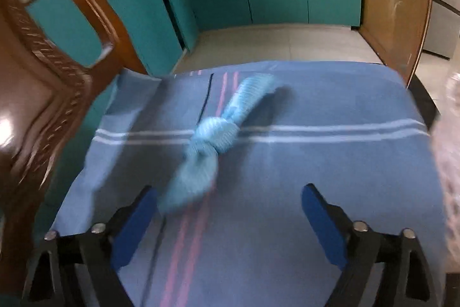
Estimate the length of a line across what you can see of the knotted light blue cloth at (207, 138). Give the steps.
True size: about 3.4 cm
Edge pixels: (194, 130), (226, 150)
Size in the image = sqrt((226 - 194)^2 + (150 - 130)^2) = 38 px
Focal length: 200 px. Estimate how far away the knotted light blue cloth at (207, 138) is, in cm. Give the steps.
Distance = focal length * true size / size in the image = 200 * 3.4 / 38 = 17.9 cm
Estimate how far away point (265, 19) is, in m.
1.245
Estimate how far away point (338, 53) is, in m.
0.994
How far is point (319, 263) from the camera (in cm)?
10.6
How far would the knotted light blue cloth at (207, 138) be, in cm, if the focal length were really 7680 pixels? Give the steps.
Distance = focal length * true size / size in the image = 7680 * 3.4 / 38 = 687.2 cm
